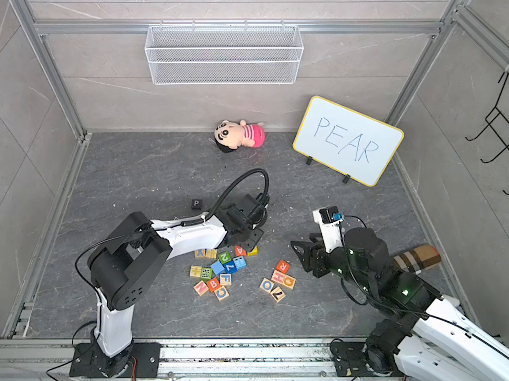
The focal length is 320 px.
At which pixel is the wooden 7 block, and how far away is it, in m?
(277, 294), 0.837 m
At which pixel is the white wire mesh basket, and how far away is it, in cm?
(265, 59), 95.5 cm
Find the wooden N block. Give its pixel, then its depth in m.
(202, 287), 0.849 m
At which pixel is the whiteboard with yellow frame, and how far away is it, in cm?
(361, 146), 102.5 cm
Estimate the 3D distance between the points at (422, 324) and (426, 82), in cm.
83.9
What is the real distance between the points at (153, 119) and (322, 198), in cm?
67.5
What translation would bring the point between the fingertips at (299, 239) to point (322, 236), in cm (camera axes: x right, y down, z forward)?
2.5, -3.0, -9.5
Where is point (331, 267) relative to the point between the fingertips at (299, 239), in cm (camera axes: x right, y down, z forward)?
3.9, 3.2, -10.9
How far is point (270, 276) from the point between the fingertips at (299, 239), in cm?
16.7
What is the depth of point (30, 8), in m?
0.902
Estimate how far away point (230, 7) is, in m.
0.903
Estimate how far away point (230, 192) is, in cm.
70.2
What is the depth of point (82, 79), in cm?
109.3
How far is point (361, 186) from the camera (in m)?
1.073
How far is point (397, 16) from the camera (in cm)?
93.1
